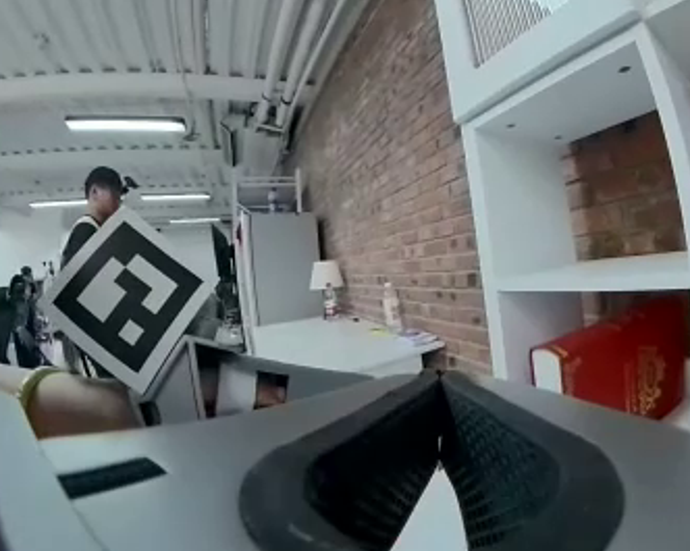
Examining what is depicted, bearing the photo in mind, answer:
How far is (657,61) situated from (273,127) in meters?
3.206

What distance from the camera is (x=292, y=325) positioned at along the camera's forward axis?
1.960 metres

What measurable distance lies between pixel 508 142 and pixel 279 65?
2.182 metres

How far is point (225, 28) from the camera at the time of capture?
2012 mm

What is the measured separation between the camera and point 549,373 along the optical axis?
28.0 centimetres

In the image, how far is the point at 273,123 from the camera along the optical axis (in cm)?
290.9

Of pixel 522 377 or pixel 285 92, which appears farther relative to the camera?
pixel 285 92

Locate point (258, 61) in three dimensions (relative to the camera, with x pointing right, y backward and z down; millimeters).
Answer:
(-867, -2454, -1824)

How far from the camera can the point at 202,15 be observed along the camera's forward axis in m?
1.855

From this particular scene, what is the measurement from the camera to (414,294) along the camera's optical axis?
4.080 feet

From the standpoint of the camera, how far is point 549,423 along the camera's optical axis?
69 mm

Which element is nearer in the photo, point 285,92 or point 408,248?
point 408,248

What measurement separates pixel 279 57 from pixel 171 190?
3544 millimetres

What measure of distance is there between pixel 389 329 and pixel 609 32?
1.277 metres

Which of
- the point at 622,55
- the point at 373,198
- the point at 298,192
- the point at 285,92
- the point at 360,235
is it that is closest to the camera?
the point at 622,55

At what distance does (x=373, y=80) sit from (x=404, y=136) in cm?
47.2

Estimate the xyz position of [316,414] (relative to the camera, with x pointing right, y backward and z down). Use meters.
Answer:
(-0.009, -0.090, 0.039)

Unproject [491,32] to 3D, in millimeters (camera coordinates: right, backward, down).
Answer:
(183, -315, -333)

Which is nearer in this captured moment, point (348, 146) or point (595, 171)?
point (595, 171)

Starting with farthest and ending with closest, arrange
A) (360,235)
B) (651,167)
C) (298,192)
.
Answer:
(298,192), (360,235), (651,167)

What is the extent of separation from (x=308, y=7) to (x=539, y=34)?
2119mm

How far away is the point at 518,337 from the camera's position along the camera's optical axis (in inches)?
16.22

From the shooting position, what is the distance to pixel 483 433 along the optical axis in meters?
0.083
